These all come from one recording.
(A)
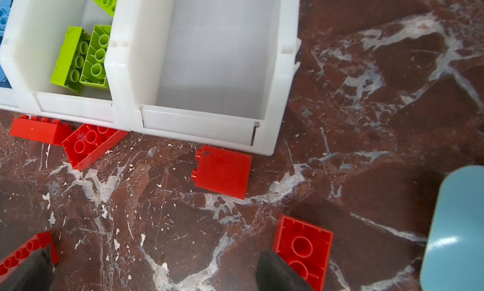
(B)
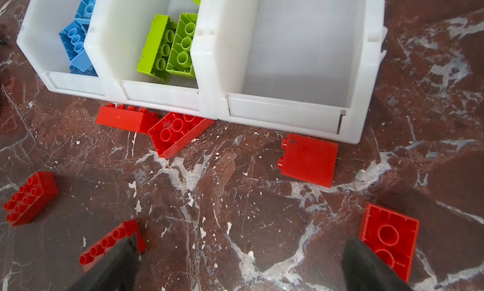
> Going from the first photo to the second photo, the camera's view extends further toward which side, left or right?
left
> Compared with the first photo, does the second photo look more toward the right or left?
left
